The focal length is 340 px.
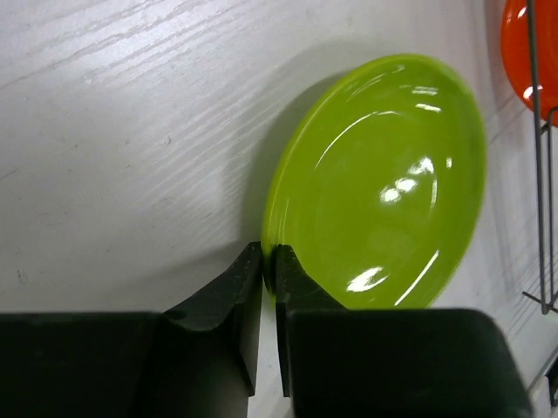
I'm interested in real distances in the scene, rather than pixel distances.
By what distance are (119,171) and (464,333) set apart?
11.3cm

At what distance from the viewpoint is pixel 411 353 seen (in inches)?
1.23

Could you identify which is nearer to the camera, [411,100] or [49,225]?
[49,225]

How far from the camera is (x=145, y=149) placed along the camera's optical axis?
11.8cm

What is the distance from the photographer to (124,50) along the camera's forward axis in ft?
0.352

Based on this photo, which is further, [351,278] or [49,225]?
[351,278]

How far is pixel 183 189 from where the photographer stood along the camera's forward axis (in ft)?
0.421

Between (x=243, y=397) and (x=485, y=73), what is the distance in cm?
22.8

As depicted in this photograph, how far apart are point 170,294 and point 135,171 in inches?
1.99

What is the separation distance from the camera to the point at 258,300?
12.0cm

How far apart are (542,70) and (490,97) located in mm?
29

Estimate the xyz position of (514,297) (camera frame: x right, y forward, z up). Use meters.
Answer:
(0.223, 0.323, -0.080)

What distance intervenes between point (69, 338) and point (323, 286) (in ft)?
0.501

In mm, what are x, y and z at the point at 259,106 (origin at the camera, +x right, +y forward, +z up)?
(-9, 136, 43)

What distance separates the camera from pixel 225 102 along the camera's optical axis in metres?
0.129

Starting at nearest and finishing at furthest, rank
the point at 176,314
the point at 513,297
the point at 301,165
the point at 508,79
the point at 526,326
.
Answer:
the point at 176,314 → the point at 301,165 → the point at 508,79 → the point at 513,297 → the point at 526,326

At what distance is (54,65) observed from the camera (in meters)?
0.099

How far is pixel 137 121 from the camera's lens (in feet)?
0.375

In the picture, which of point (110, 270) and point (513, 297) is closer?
point (110, 270)

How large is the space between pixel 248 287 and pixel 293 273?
1.8 cm

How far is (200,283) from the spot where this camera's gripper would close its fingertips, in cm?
3.2

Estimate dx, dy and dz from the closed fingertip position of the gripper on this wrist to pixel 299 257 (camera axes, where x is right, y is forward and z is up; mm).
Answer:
(14, 13, -4)

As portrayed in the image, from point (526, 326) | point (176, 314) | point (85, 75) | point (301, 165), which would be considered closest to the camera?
point (176, 314)

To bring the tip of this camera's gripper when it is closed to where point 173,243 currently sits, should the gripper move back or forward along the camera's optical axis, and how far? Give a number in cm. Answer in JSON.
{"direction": "back", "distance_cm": 1.8}

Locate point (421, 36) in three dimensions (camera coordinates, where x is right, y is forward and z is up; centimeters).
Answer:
(7.2, 17.4, 9.2)

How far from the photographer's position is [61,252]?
0.112 m

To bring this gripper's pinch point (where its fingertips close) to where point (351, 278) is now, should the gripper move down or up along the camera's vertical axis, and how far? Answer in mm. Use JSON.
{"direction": "down", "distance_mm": 19}
